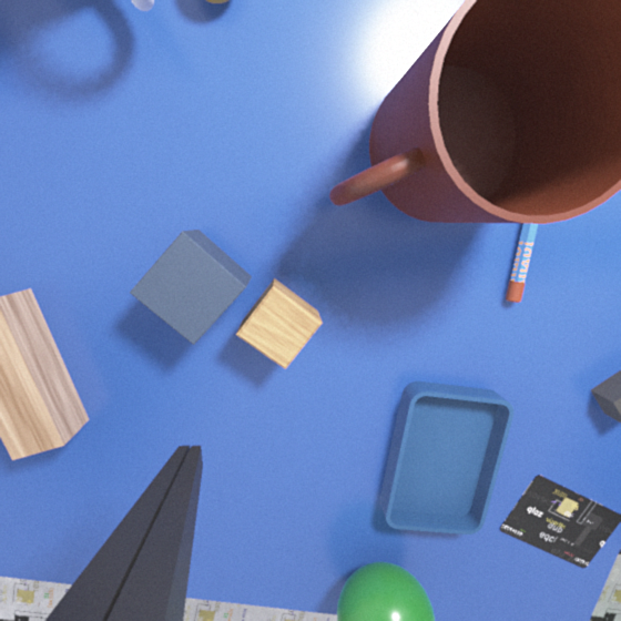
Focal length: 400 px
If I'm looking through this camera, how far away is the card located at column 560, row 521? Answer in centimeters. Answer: 31.2cm
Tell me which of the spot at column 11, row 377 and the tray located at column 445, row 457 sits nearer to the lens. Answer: The spot at column 11, row 377
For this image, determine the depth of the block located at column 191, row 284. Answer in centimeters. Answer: 21.2cm
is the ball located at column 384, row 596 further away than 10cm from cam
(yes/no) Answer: Yes
